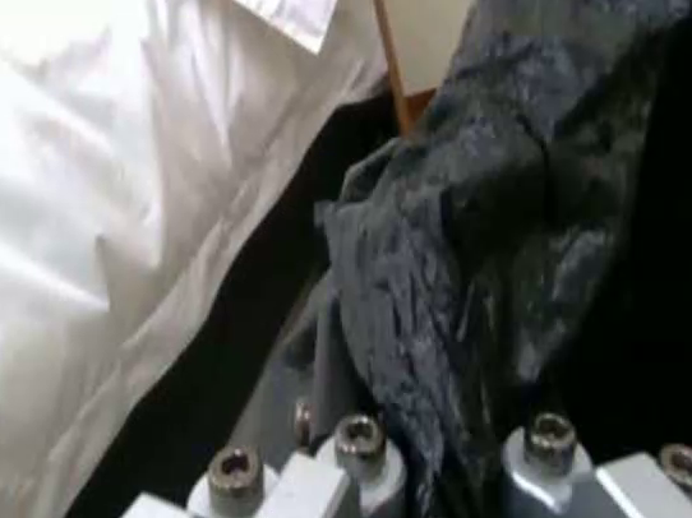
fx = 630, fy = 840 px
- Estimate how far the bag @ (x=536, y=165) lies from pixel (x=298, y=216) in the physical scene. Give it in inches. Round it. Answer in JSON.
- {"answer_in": 24}
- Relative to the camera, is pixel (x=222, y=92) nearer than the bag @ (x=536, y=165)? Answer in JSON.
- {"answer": false}
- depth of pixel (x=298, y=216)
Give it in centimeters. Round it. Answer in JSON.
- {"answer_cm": 72}
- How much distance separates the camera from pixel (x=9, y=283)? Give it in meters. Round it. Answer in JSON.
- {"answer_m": 0.32}
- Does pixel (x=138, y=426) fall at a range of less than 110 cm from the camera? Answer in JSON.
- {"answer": true}
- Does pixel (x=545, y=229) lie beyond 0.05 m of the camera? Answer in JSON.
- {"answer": true}
